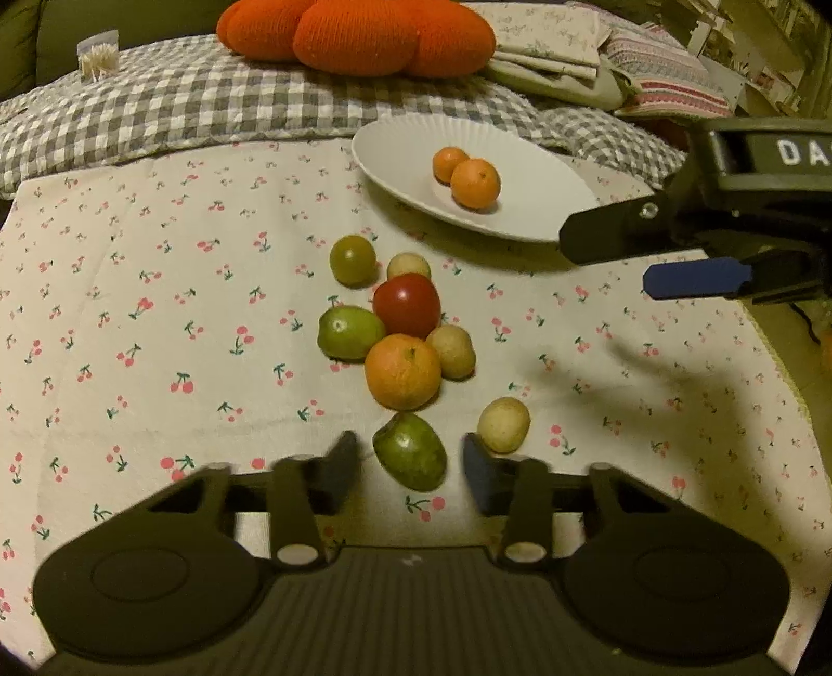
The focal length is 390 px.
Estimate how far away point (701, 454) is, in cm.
20.0
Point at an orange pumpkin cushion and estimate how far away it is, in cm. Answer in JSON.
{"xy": [359, 37], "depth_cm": 28.5}
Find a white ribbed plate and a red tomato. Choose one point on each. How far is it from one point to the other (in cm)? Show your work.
White ribbed plate: pixel (520, 219), depth ≈ 30.2 cm
Red tomato: pixel (407, 306), depth ≈ 20.1 cm
Offset across the image ≈ 12.7 cm
Depth offset = 30.2 − 20.1 = 10.1 cm
Straight-line distance = √(offset across the image² + depth offset²) = √(12.7² + 10.1²) = 16.2 cm
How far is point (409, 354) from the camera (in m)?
0.176
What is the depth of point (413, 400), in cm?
17.7
